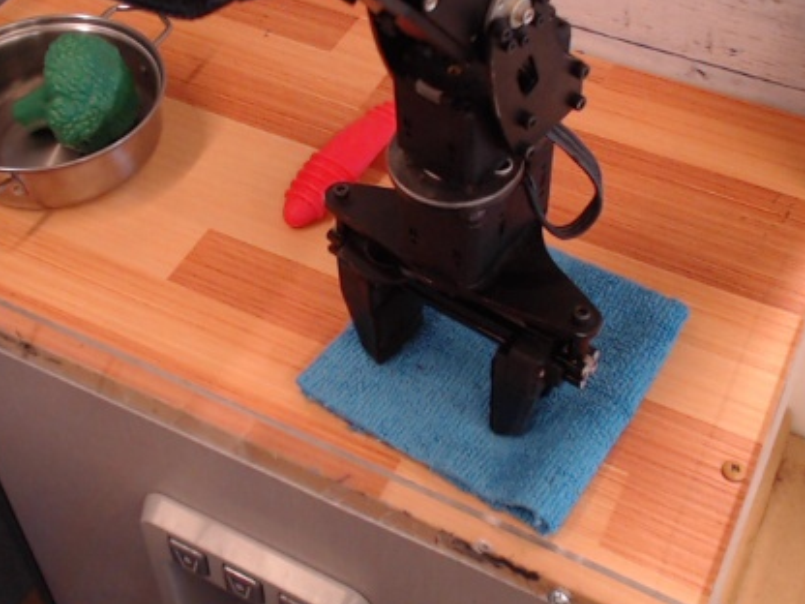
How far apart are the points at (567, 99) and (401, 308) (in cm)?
13.0
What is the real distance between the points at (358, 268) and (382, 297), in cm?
2.1
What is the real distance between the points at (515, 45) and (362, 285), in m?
0.13
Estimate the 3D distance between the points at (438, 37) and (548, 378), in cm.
14.8
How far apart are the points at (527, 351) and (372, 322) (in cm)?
6.8
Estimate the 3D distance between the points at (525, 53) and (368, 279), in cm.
12.6
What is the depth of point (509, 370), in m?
0.37
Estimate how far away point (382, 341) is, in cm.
42.9
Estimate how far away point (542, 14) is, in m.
0.29
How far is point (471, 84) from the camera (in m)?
0.31
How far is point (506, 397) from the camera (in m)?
0.38
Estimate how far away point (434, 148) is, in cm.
32.7
